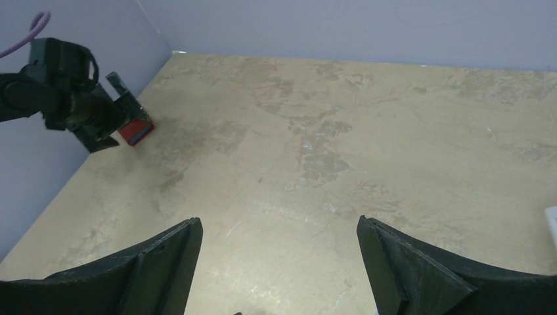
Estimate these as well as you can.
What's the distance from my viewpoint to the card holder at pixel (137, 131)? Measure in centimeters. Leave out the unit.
66.8
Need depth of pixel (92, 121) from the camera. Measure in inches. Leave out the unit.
19.5
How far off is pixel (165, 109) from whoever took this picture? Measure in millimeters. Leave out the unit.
718
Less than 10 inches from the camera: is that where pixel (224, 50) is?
No
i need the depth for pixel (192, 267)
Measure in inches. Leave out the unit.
5.2
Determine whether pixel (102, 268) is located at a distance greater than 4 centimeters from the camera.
Yes
